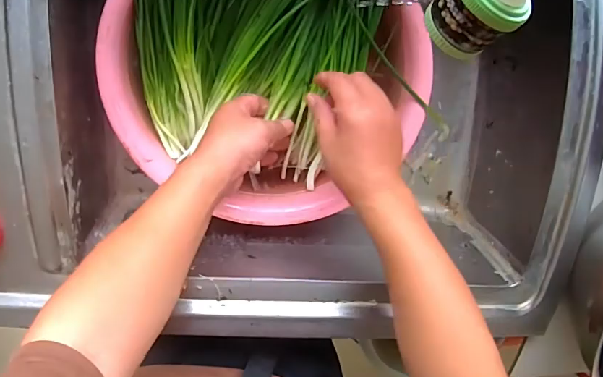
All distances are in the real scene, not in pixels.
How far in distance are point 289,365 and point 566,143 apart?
1.436 ft

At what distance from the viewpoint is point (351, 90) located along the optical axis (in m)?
0.405

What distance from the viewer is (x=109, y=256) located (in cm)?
30.4

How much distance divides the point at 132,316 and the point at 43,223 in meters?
0.149

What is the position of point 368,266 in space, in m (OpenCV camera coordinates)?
(0.075, 0.082, 0.487)

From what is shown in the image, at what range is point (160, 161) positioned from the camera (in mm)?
463

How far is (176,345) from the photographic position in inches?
21.50

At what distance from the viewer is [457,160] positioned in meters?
0.642

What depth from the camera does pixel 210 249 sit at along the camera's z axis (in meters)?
0.491

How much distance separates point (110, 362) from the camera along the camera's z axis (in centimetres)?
27.5

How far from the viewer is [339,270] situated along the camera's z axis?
0.467m

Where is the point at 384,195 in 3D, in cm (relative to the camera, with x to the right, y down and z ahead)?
(7.4, 0.4, 39.7)

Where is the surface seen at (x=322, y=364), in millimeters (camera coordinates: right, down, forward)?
(37, 243, 596)

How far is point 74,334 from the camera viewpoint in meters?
0.258
